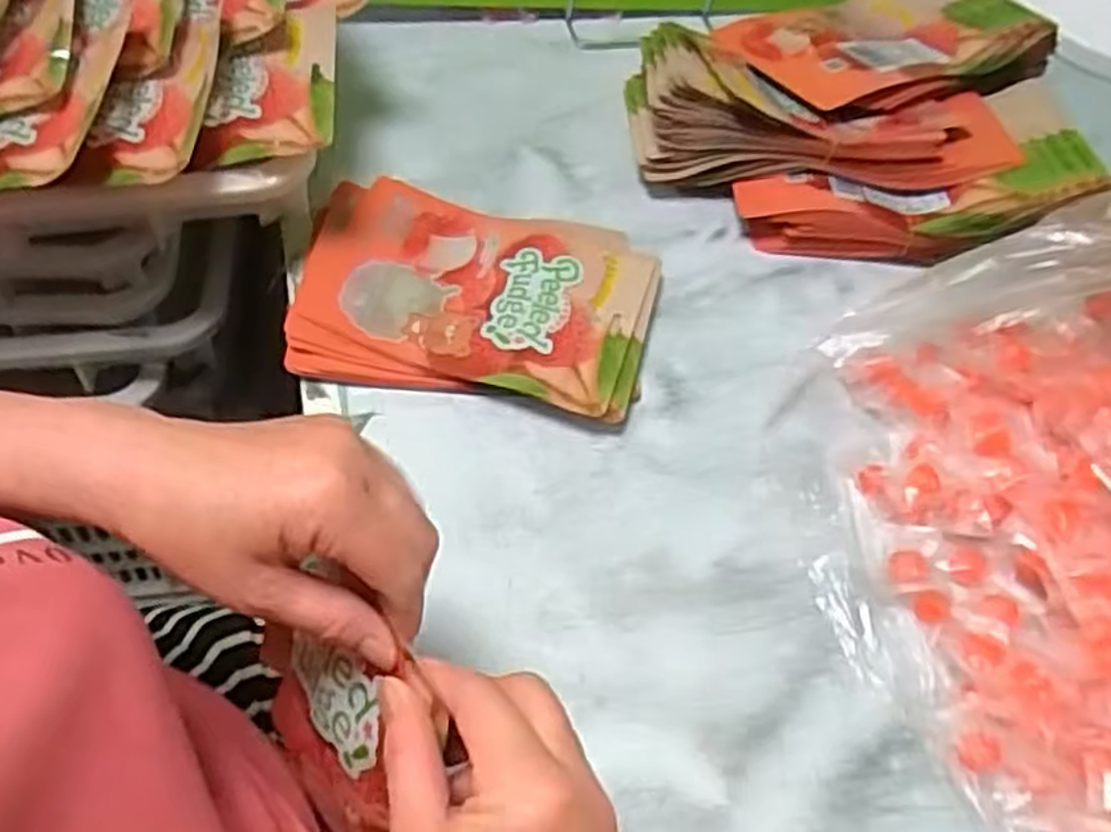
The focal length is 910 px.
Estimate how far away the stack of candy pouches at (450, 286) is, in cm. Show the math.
Edge pixels: (301, 270), (646, 344)
Real span ≈ 26.1 cm
Apparent span = sqrt((646 - 301)^2 + (344 - 270)^2) = 353 px
Distance = focal length * real span / apparent span = 910 * 26.1 / 353 = 67.3 cm
